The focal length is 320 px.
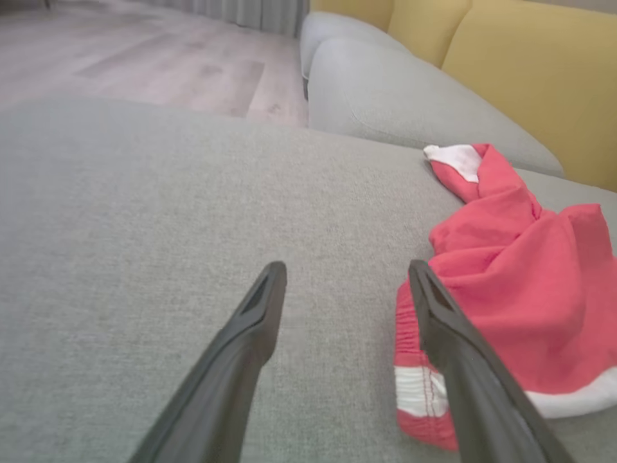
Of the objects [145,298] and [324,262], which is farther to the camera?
[324,262]

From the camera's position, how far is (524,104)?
0.904m

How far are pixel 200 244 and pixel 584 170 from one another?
0.883 meters

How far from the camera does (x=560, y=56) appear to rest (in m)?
0.796

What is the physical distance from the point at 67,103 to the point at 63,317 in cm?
30.2

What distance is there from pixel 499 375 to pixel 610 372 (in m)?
0.194

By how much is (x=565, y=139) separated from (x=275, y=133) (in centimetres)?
80.0

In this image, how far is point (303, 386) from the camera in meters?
0.155

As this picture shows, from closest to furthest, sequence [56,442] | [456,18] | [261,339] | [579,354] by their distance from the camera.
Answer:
[261,339], [56,442], [579,354], [456,18]

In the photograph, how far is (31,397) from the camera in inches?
5.43

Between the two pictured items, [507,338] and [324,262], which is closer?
[507,338]

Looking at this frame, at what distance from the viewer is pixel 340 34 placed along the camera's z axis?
1.517m

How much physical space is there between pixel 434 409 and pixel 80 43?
2294 millimetres

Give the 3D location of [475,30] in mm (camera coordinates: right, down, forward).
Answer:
(690, -839, 1249)

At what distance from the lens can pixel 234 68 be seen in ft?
6.379

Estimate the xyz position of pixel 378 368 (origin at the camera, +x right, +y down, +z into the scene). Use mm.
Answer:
(38, 75, 166)

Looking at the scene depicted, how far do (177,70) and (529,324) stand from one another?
1953mm

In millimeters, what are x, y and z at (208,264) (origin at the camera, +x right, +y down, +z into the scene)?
(-61, 21, 201)

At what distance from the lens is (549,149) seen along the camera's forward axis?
78.8 centimetres

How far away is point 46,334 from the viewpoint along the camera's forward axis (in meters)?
0.158

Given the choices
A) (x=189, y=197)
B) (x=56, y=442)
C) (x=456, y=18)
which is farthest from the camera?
(x=456, y=18)

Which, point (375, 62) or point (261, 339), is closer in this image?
point (261, 339)

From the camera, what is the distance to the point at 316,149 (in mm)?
359
